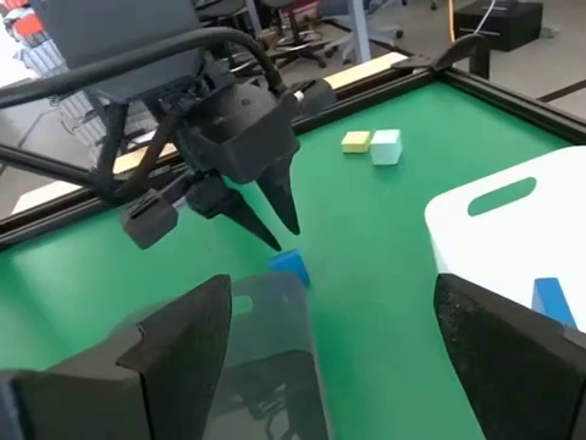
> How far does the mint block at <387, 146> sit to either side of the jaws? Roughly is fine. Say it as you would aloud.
Ten centimetres to the right.
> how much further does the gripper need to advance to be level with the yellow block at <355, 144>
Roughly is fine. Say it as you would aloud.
Forty centimetres.
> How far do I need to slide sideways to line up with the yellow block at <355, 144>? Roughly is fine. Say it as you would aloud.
Seven centimetres to the right.
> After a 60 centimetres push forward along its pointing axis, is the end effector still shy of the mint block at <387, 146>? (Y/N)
N.
